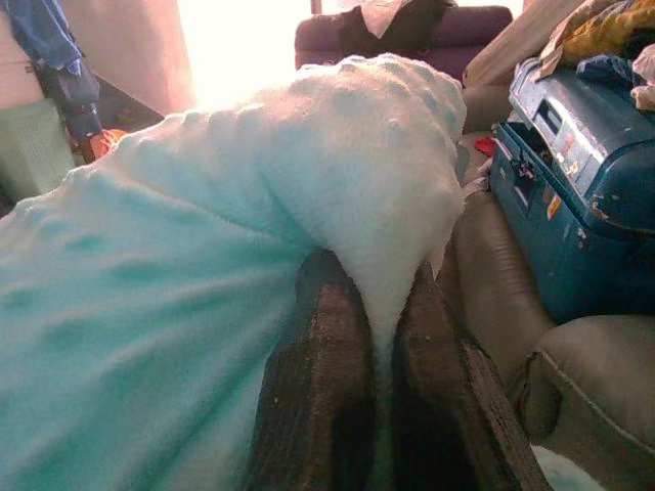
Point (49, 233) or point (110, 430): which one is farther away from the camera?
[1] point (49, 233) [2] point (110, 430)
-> 1
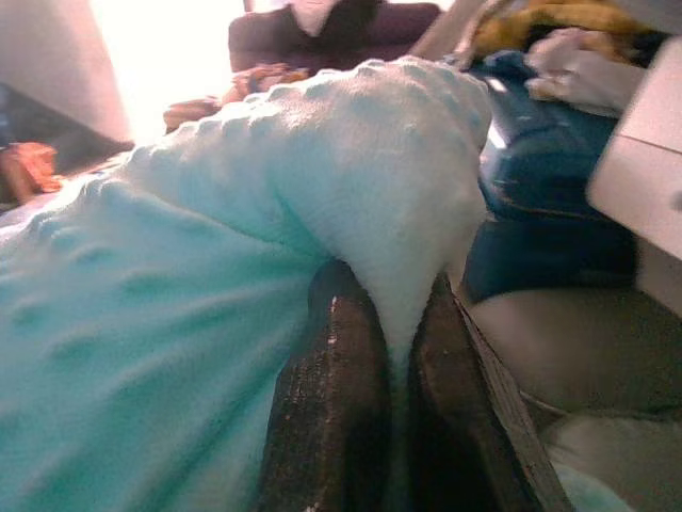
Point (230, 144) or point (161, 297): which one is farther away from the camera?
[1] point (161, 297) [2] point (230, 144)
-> 2
